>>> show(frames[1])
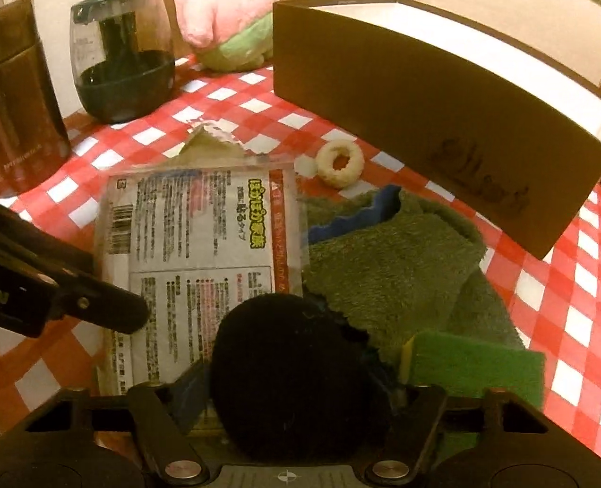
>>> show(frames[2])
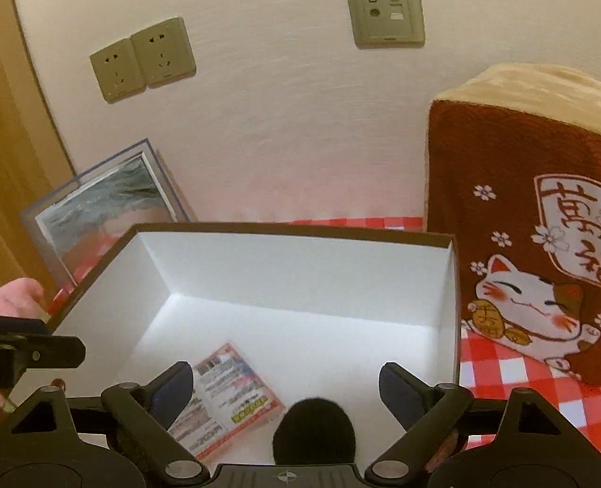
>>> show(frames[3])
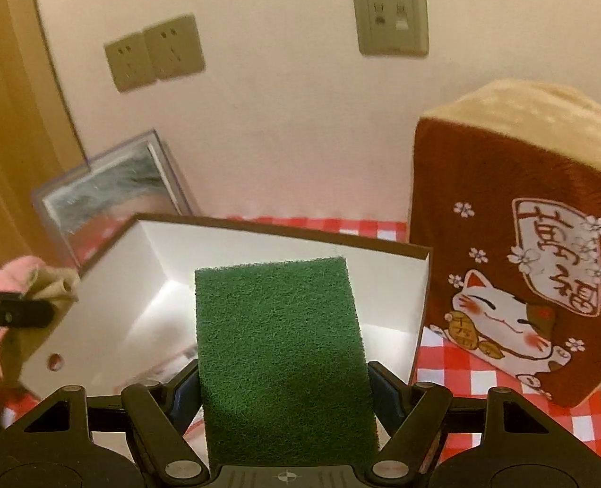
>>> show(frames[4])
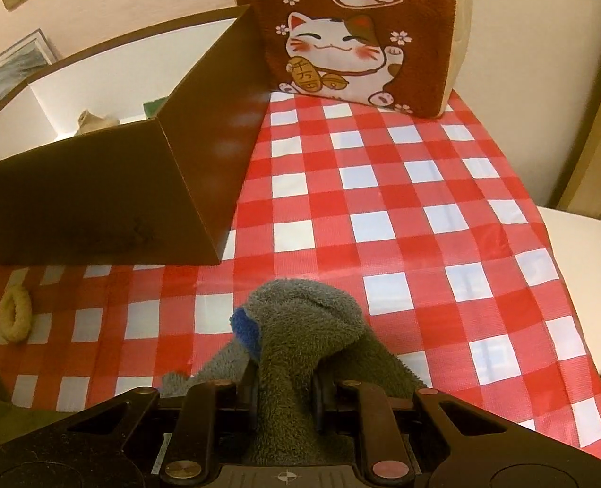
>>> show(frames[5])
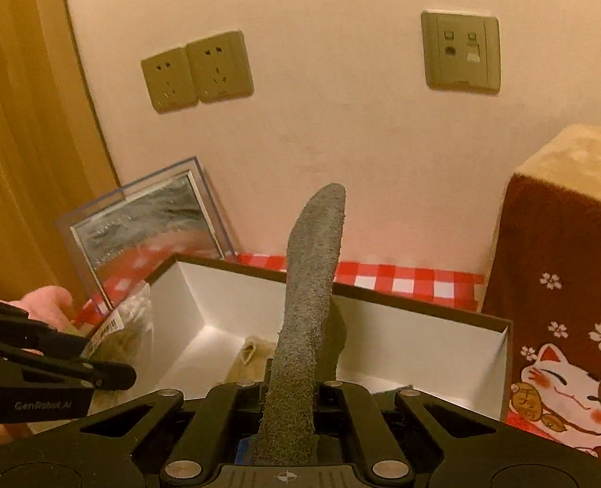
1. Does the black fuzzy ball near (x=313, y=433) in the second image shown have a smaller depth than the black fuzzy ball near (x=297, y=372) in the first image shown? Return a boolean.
False
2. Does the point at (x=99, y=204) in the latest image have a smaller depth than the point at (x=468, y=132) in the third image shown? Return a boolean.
False
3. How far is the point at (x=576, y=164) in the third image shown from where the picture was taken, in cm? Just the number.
16.8
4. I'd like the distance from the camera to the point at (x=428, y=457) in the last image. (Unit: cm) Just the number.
6.2
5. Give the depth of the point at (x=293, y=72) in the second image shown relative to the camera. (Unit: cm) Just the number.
41.2
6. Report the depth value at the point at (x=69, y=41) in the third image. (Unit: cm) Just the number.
43.4
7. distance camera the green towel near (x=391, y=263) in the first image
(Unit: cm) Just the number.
16.5
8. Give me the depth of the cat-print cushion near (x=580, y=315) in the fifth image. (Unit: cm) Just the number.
18.6
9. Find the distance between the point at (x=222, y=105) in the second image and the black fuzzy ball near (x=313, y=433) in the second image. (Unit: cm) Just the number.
41.6
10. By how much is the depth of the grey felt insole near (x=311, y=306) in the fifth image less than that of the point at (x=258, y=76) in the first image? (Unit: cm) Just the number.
31.1
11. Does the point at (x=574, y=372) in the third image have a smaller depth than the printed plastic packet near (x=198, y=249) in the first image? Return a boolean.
False
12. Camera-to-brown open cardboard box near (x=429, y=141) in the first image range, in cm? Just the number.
27.6
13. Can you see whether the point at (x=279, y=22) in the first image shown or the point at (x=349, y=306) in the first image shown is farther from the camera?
point at (x=279, y=22) in the first image shown
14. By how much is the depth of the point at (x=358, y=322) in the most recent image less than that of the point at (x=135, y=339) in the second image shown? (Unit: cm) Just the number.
8.1
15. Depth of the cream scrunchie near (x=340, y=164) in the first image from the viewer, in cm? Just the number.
30.4
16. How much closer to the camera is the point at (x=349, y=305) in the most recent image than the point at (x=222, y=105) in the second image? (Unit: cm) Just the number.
16.2
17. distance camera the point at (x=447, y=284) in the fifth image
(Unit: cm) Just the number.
43.3
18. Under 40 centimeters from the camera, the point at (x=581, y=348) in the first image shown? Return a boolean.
True
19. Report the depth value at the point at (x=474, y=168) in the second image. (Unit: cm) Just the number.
23.8
